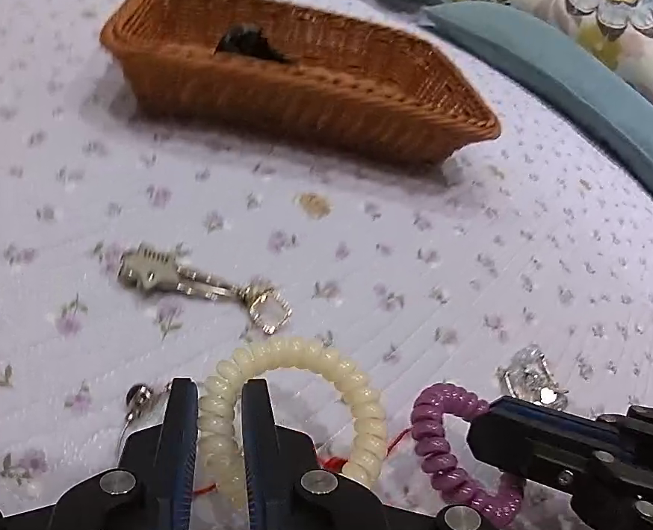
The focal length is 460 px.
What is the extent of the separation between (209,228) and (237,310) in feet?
0.173

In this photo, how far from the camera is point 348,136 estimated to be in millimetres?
322

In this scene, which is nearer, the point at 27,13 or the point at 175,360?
the point at 175,360

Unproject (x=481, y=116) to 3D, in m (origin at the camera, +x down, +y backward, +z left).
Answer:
(-0.113, -0.336, -0.126)

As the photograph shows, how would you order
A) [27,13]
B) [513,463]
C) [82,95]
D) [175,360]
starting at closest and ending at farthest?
[513,463]
[175,360]
[82,95]
[27,13]

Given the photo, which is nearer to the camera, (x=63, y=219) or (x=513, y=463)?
(x=513, y=463)

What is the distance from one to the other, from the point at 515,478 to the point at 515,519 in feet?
0.179

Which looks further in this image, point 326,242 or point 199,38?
point 199,38

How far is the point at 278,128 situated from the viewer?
311mm

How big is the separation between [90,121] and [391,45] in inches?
11.95

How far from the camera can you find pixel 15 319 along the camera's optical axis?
143mm

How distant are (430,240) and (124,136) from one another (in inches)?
7.90

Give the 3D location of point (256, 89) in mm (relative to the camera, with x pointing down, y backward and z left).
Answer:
(-110, -271, 40)

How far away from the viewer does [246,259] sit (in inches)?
8.54

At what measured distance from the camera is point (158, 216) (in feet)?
0.700

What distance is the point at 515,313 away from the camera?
0.267m

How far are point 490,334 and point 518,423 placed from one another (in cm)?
11.6

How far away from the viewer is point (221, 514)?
127mm

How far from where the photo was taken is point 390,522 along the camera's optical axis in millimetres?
74

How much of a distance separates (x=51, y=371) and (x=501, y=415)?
154 mm

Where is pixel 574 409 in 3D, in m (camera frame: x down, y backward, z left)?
(0.078, -0.226, -0.145)

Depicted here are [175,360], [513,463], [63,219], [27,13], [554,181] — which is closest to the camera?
[513,463]

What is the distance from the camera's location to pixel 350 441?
0.166 meters
